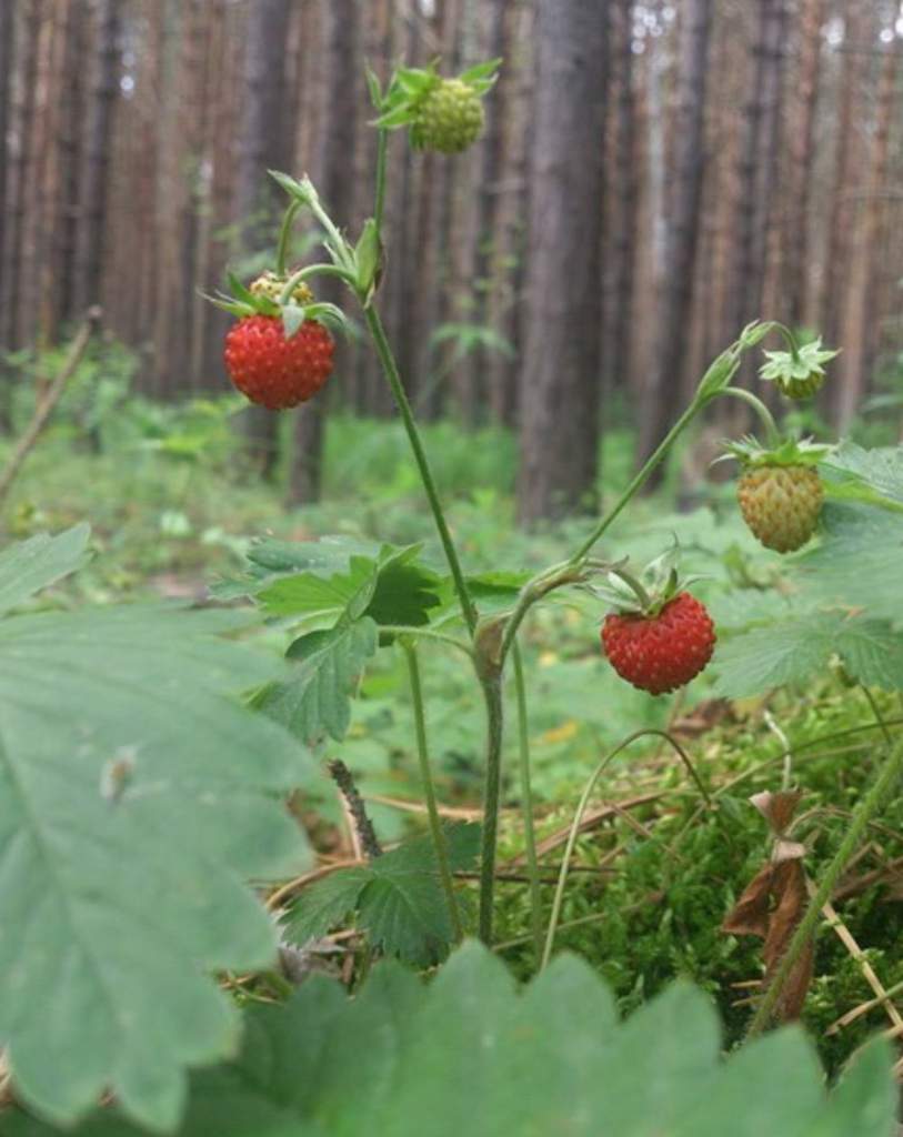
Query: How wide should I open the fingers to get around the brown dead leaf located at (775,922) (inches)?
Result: Around 0.4 inches
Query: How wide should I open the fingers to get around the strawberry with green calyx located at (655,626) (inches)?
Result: Around 0.5 inches
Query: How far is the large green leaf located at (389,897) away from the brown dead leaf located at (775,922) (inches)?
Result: Around 2.0 inches
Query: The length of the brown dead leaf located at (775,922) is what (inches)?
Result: Around 1.2 inches
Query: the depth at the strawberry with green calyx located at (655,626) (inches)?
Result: Around 9.4 inches
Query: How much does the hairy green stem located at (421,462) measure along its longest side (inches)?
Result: Around 1.6 inches
